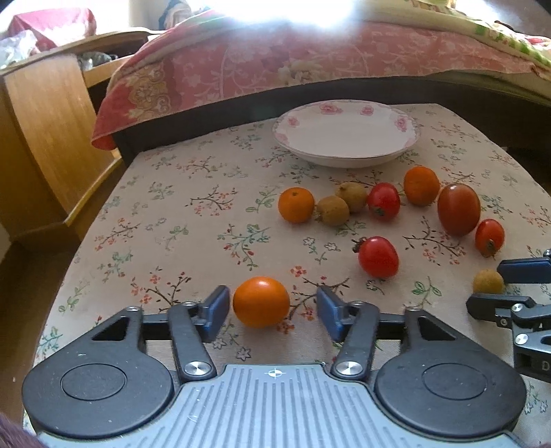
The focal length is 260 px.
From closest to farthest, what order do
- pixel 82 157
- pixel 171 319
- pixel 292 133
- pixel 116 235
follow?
pixel 171 319 → pixel 116 235 → pixel 292 133 → pixel 82 157

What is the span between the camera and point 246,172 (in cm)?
29.5

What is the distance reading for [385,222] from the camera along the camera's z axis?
207 mm

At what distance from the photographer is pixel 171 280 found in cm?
19.5

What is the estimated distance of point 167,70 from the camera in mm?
345

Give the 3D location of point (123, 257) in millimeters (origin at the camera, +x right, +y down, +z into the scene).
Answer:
(-149, 24, 222)

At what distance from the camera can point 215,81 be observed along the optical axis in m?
0.363

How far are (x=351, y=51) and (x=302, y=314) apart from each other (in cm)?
41.0

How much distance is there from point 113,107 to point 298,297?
432 mm

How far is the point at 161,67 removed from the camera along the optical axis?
0.339 meters

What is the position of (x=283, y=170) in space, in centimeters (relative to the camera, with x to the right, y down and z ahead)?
(1.0, -7.1, 28.7)

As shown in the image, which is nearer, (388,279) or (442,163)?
(388,279)

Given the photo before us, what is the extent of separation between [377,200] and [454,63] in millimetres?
425

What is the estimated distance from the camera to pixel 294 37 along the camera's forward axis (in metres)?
0.329

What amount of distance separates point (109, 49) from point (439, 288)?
4.456 ft

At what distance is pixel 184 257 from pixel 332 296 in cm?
13.8

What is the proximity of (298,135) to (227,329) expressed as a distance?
253 mm

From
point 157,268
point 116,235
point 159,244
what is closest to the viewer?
point 157,268

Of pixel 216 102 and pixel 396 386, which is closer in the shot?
pixel 396 386

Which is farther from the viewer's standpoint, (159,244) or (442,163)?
(442,163)

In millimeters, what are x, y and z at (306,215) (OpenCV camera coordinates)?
(26, -14, 212)

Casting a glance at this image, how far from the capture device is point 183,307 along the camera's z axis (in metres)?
0.103

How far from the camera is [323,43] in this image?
0.333m
